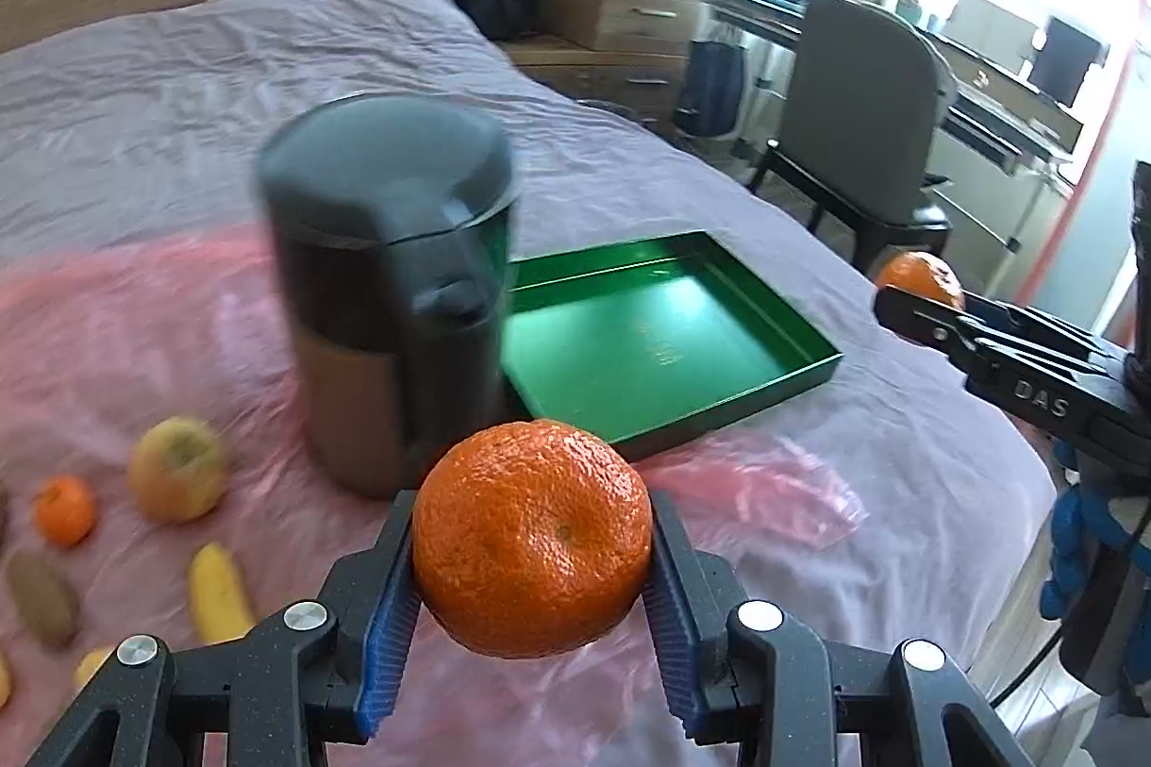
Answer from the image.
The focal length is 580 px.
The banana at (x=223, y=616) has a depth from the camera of 28.1 centimetres.
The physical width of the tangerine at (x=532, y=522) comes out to 4.1 centimetres.
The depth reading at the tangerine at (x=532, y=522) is 9.2 centimetres.
